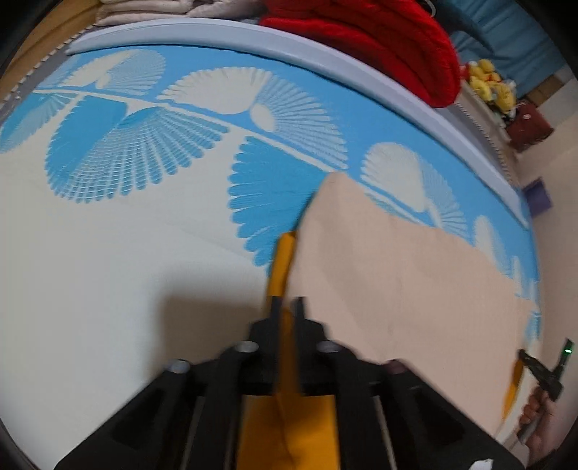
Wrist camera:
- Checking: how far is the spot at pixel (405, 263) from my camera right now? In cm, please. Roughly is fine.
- approximately 21 centimetres
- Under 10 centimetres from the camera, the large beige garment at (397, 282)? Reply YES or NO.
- NO
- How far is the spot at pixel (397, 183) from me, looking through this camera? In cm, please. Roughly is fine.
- approximately 29 centimetres
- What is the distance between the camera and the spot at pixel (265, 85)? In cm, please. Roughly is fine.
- approximately 27 centimetres
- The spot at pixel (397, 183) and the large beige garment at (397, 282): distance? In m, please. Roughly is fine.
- approximately 0.16 metres
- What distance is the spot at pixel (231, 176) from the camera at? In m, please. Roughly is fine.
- approximately 0.21 metres
